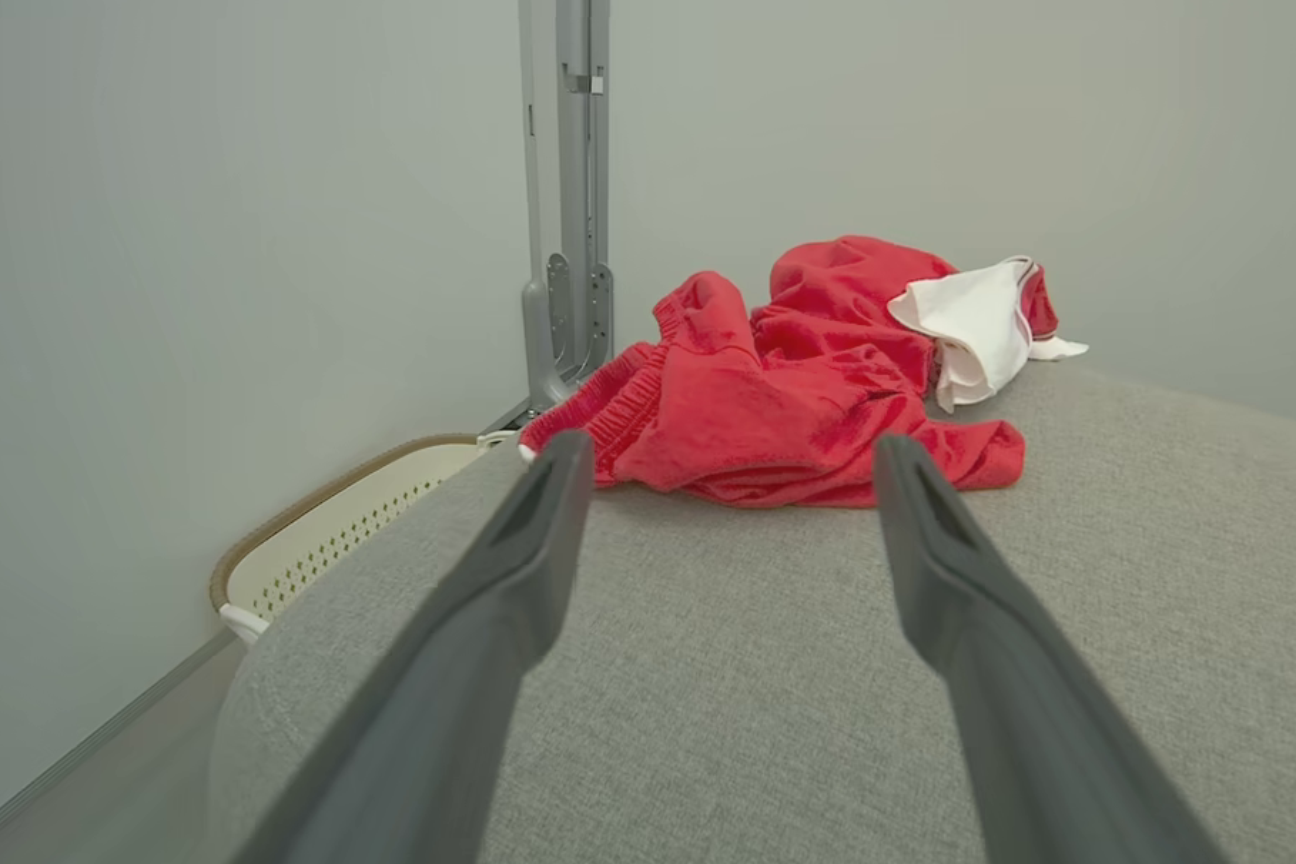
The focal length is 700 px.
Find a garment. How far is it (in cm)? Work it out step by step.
Location: (980, 308)
Edge pixels: (960, 274), (1012, 379)
Apparent size = sqrt((1012 - 960)**2 + (379 - 274)**2) = 117 px
Physical size ~ 7.5 cm
Depth = focal length * physical size / apparent size = 700 * 7.5 / 117 = 44.9 cm
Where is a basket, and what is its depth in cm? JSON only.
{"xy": [308, 536], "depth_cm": 64.0}
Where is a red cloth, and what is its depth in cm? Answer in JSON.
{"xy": [740, 412], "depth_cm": 30.4}
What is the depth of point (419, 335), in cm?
75.4
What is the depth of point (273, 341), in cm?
58.0
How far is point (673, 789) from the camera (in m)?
0.226
